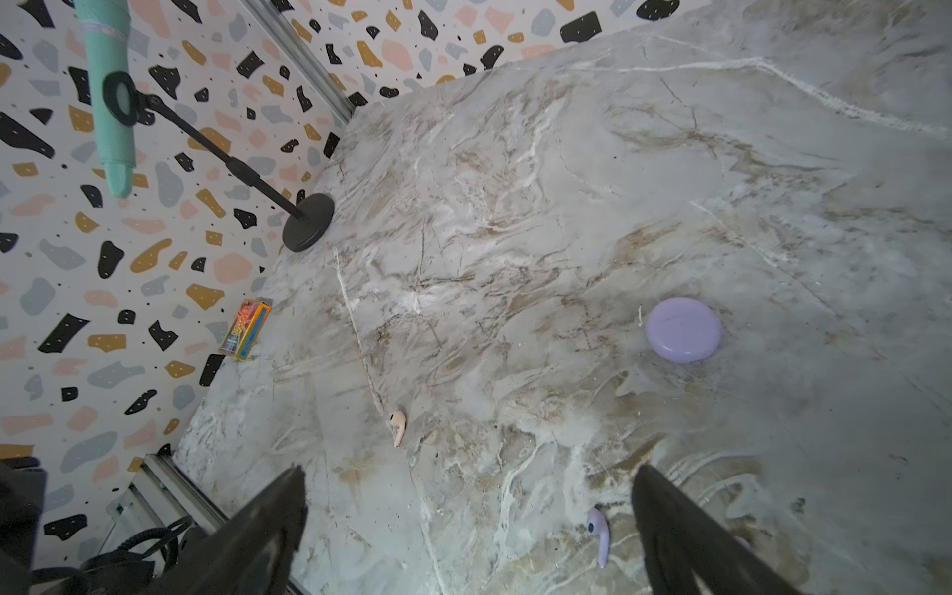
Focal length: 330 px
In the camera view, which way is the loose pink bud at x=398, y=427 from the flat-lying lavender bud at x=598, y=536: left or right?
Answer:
left
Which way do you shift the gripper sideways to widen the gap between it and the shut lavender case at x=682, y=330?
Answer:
left
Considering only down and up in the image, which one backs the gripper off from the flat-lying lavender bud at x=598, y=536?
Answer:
up
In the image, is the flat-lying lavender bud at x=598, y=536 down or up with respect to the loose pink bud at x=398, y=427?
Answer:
down
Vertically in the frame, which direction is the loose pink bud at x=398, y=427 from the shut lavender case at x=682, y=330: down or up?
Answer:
down
